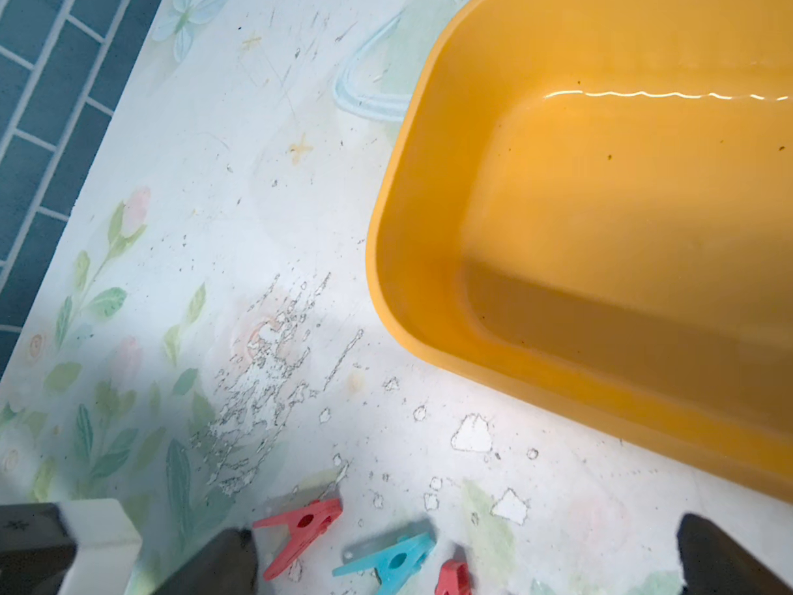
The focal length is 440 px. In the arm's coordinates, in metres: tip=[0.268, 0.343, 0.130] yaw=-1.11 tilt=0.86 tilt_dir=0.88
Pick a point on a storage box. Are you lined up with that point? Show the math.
Storage box: at (567, 223)
Spot straight below the gripper: (568, 487)
Error right in the picture: about 0.008 m
Error up in the picture: about 0.115 m
Picture right, in the arm's axes = (cos(yaw), sin(yaw)) = (cos(-1.11), sin(-1.11)) = (0.445, -0.896)
Picture up, in the arm's axes = (-sin(yaw), cos(yaw)) = (0.896, 0.445)
Move = error right * picture right + error up * picture up = 0.008 * (0.445, -0.896) + 0.115 * (0.896, 0.445) = (0.107, 0.044) m
New position = tip + move = (0.268, 0.343) + (0.107, 0.044) = (0.375, 0.387) m
Distance to move = sqrt(0.107^2 + 0.044^2) = 0.116 m
Lined up (within 0.02 m)? 0.116 >= 0.02, so no
